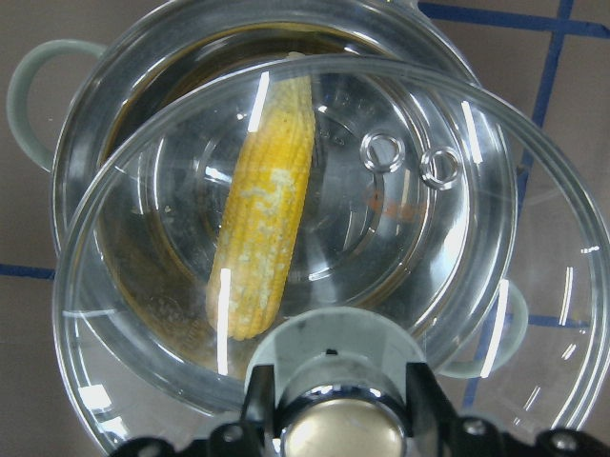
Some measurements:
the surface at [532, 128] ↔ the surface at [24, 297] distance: 41.8 cm
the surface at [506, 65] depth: 33.3 cm
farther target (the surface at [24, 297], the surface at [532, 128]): the surface at [24, 297]
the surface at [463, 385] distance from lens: 41.1 cm
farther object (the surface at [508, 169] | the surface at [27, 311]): the surface at [27, 311]
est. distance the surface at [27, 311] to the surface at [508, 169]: 40.9 cm
